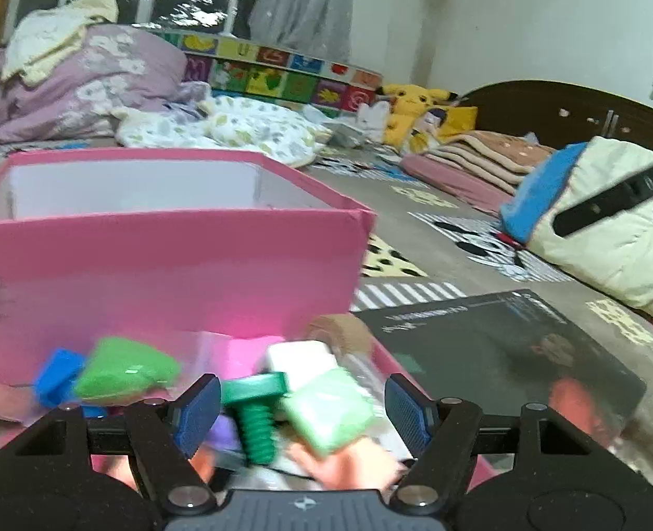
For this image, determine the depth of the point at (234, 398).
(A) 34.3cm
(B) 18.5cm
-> B
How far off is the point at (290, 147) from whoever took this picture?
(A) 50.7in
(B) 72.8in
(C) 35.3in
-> C
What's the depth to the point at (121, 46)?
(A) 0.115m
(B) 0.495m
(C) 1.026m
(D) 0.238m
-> C
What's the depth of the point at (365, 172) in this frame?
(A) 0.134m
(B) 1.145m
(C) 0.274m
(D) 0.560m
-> B
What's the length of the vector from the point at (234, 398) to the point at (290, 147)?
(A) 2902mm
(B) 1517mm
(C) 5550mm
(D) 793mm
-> D
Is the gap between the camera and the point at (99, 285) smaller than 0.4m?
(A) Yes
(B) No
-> A
